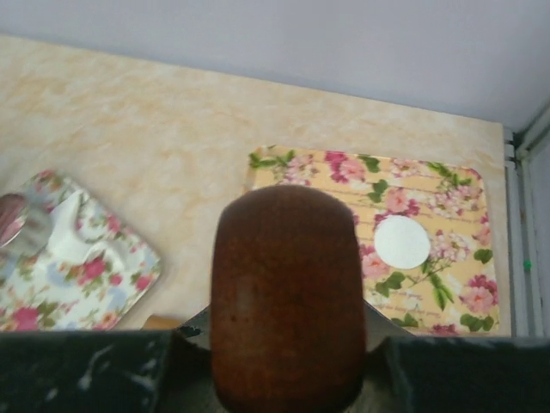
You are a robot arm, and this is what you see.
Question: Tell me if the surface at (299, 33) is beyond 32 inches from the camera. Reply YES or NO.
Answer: NO

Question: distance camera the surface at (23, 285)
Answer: 17 inches

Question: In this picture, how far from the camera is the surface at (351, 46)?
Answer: 19 inches

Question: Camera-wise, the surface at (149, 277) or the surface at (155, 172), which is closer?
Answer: The surface at (149, 277)

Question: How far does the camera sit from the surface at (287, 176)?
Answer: 19 inches

